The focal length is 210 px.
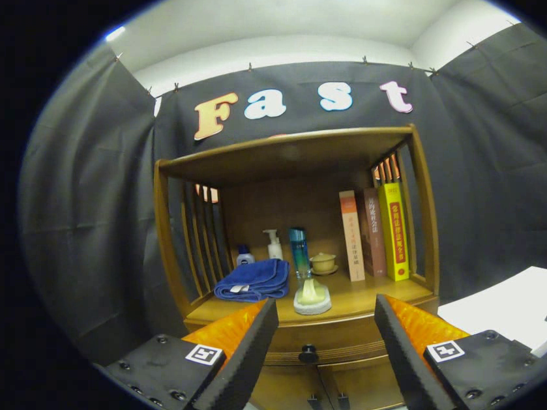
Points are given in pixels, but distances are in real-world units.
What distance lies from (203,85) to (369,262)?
1.730 metres

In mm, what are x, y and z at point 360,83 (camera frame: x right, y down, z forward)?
(540, -997, 1175)

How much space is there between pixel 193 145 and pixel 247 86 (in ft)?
1.945

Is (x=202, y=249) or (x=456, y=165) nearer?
(x=202, y=249)

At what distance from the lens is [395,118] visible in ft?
3.603

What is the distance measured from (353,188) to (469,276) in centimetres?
111.1

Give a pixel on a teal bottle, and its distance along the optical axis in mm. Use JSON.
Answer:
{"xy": [299, 251], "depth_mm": 730}

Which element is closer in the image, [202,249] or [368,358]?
[368,358]

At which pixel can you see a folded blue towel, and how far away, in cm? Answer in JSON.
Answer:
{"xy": [253, 279], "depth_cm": 56.8}

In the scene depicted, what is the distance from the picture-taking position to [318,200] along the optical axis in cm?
80.3

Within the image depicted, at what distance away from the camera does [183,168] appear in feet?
1.790

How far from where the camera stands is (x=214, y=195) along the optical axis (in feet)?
2.763

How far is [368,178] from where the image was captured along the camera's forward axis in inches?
30.61

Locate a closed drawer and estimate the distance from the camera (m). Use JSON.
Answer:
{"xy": [317, 338], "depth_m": 0.354}

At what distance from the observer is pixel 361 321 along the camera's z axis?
0.340 metres

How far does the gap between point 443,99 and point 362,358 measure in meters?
1.917

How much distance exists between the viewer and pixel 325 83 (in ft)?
3.958

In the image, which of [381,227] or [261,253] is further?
[261,253]

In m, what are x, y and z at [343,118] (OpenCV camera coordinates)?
(0.394, -0.606, 1.144)

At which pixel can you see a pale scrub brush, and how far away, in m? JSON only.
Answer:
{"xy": [312, 297], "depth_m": 0.413}

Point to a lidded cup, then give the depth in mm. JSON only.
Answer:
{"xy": [324, 263], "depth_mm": 684}

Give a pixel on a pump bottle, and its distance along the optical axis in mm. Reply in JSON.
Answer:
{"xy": [274, 244], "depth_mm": 771}

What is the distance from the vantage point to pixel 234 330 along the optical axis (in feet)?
0.321
